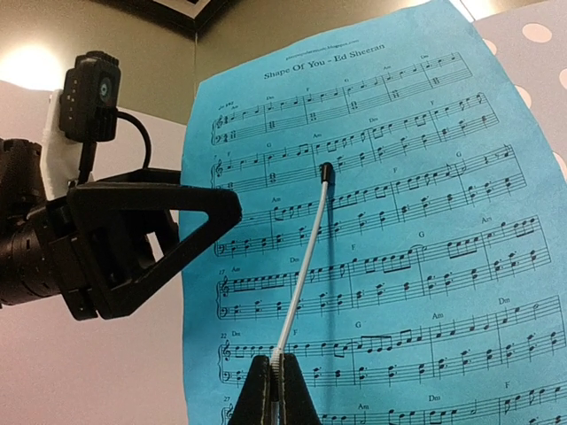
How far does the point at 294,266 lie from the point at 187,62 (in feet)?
4.525

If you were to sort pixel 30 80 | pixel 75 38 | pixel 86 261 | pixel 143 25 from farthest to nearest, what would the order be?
pixel 143 25
pixel 75 38
pixel 30 80
pixel 86 261

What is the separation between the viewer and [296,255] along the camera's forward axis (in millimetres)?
163

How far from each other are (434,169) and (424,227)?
1.24 inches

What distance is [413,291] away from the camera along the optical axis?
0.430 feet

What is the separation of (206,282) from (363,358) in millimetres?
102

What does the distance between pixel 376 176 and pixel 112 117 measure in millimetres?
161

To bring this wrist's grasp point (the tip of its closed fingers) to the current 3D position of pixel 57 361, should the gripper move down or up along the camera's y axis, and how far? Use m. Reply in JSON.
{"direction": "down", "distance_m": 0.184}

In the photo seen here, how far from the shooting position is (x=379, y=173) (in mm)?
157

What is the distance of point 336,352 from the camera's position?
13.7 cm

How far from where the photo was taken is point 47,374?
0.335 m

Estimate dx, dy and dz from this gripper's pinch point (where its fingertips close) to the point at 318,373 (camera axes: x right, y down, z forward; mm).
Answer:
(21, 28, 43)

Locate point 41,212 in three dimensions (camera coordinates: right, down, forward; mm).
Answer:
(-122, -1, 125)

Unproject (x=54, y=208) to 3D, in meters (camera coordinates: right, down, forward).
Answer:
(-0.114, -0.002, 0.127)

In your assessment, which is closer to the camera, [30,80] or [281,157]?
[281,157]

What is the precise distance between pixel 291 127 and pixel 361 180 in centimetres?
5.8

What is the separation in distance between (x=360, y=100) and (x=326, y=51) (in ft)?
0.161

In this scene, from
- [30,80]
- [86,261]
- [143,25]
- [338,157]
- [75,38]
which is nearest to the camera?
[86,261]

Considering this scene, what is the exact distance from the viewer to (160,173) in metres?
0.199

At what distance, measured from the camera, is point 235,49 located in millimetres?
1080

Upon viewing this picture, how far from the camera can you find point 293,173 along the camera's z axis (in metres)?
0.180

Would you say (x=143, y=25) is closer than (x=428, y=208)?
No

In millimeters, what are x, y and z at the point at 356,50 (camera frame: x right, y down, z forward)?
(53, -109, 180)

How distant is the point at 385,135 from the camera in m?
0.160

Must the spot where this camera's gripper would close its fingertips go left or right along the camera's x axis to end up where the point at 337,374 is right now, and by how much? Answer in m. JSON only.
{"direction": "right", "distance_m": 0.030}

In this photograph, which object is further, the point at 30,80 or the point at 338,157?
the point at 30,80

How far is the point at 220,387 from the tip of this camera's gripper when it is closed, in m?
0.085
